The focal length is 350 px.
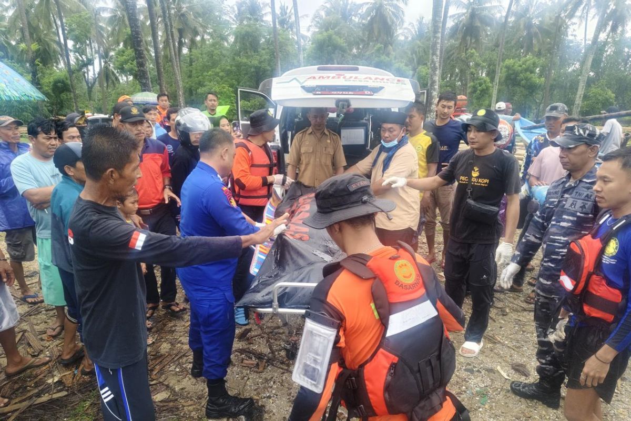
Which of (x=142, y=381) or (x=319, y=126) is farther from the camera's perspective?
(x=319, y=126)

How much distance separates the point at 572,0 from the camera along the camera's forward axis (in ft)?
95.1

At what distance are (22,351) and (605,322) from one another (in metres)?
4.97

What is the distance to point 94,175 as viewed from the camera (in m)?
1.71

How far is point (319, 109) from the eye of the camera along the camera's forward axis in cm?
443

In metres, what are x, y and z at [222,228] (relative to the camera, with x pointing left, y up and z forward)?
(0.67, -0.13, 2.51)

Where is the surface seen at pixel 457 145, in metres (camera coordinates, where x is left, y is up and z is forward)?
(-2.15, 0.98, 5.25)

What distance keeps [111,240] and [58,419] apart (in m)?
2.09

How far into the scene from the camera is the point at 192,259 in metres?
1.78

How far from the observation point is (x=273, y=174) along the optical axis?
4.39 m

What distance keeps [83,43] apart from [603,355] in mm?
47534

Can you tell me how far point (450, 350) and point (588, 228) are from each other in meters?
1.90

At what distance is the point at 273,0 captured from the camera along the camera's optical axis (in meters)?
22.1

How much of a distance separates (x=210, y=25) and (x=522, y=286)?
4016 centimetres

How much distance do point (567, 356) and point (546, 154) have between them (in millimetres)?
3035

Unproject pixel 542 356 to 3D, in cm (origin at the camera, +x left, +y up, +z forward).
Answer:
(-181, -116, 276)

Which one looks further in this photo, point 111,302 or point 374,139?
point 374,139

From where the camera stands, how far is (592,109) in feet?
94.8

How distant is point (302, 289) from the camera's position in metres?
2.43

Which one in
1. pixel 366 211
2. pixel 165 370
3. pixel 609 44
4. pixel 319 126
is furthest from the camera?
pixel 609 44

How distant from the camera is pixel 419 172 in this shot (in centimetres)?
457

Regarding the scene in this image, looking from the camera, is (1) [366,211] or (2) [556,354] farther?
(2) [556,354]

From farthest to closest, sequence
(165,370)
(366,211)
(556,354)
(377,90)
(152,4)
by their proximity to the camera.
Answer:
(152,4) → (377,90) → (165,370) → (556,354) → (366,211)
